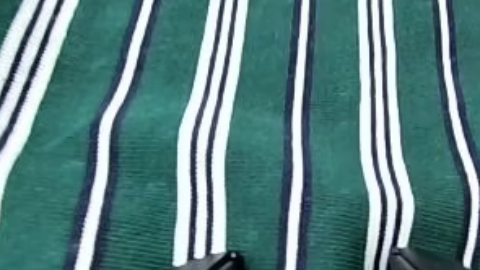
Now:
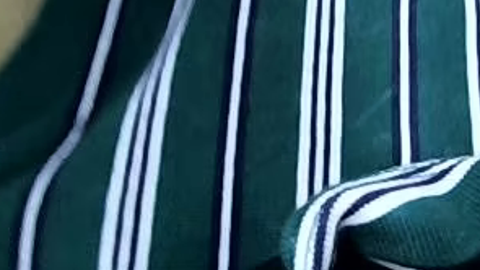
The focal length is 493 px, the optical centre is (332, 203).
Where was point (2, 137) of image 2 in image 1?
out of view
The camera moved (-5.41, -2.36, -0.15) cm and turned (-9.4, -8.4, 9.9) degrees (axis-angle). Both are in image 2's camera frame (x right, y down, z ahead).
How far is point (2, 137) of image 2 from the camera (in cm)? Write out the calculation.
In image 1: out of view, so can't triangulate
Depth by eye: about 15.1 cm
